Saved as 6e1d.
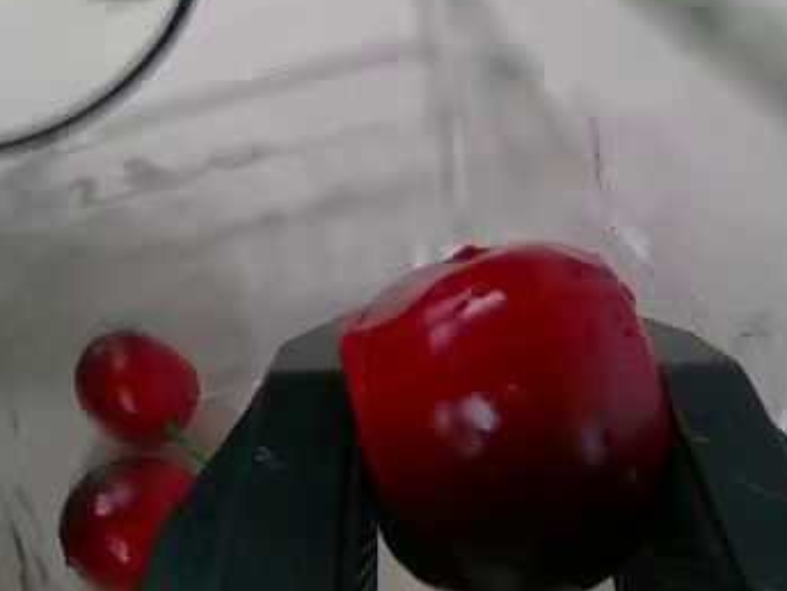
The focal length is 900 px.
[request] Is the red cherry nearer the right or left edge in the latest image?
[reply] Left
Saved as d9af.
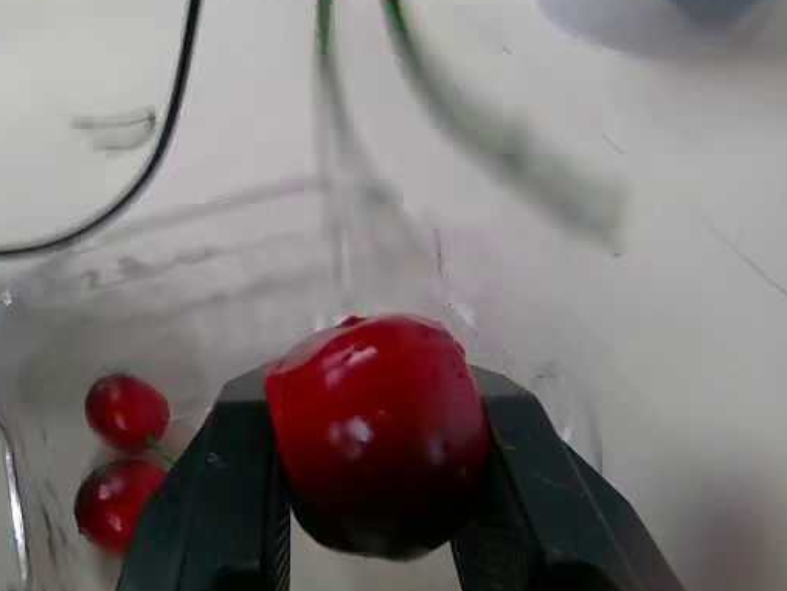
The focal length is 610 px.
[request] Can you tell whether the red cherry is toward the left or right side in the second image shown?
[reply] Left
